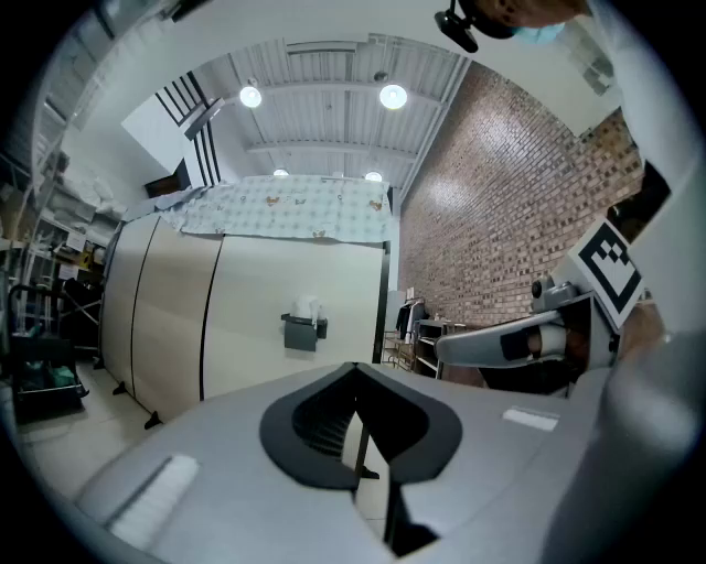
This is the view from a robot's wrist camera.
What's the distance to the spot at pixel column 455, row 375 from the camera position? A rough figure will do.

~156 centimeters

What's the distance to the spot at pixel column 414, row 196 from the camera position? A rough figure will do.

~463 centimeters

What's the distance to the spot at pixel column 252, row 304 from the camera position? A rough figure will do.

~73 centimeters

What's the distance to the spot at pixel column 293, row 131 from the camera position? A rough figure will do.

~374 centimeters

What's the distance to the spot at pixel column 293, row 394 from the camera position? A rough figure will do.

~6 centimeters

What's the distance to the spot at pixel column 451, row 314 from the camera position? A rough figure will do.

~241 centimeters

